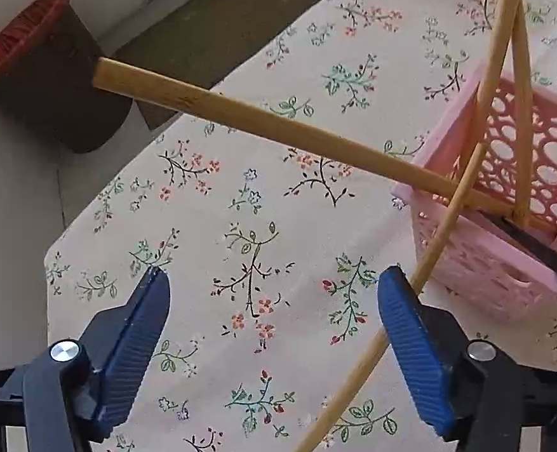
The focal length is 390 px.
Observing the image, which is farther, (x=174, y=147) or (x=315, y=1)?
(x=315, y=1)

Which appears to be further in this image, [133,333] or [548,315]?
[548,315]

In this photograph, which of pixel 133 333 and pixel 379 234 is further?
pixel 379 234

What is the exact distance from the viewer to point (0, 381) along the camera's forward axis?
68 mm

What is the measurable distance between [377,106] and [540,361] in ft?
0.669

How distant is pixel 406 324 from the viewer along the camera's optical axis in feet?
0.314

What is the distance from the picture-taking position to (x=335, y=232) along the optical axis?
9.72 inches

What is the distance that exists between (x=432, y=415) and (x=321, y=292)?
6.48 inches

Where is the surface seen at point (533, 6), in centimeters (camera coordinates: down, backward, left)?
(-18.9, -25.7, -23.4)

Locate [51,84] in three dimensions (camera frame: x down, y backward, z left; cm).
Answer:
(-25.1, -60.9, 42.8)

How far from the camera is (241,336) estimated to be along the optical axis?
24.0cm

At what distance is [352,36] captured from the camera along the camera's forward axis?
0.295 meters

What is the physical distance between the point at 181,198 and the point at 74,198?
0.573m

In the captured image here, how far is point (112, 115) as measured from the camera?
76.0 centimetres

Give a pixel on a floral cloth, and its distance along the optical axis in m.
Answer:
(250,206), 0.271 m

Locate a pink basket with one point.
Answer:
(518, 219)

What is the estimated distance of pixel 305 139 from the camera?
106mm

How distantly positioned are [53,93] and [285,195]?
1.984 feet

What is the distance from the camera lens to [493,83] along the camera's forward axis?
0.132 metres
